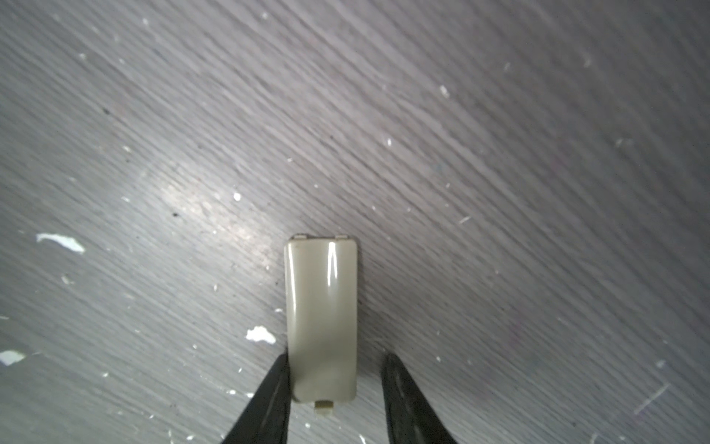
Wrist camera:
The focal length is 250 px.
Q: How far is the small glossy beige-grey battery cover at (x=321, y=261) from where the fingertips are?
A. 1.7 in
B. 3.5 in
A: A
